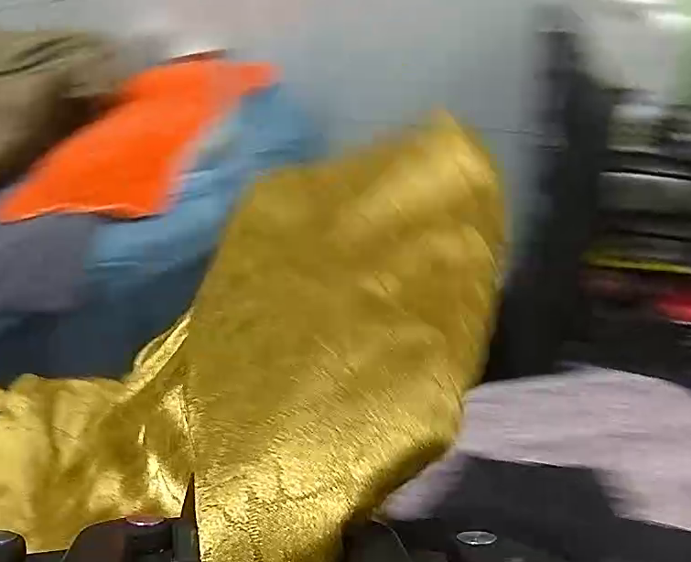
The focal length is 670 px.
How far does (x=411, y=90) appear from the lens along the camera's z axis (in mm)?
1334

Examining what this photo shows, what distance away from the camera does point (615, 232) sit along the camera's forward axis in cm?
86.3

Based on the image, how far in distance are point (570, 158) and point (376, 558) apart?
998 millimetres

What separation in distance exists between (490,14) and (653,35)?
42.7 cm

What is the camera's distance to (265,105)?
1116 millimetres

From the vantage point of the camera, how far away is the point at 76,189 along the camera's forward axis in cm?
84.4

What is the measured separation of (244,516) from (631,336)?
929mm

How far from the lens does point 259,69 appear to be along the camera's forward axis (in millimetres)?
1236

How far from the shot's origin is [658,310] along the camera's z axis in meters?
0.90

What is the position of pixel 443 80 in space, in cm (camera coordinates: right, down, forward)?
(19.7, -38.9, 131.3)

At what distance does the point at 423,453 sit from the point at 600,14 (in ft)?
3.26

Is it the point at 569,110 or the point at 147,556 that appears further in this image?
the point at 569,110

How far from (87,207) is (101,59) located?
15.58 inches

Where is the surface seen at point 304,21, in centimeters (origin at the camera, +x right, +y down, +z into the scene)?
(-6.7, -50.2, 128.6)

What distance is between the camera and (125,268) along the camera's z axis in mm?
802

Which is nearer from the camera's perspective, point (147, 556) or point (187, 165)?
point (147, 556)

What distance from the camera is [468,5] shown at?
4.006ft

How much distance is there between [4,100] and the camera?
1005 millimetres

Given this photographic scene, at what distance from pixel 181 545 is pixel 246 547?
11 millimetres

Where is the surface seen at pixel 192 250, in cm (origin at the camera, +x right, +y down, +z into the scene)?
(-18.5, -3.8, 83.8)

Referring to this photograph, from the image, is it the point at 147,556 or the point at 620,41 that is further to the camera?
the point at 620,41
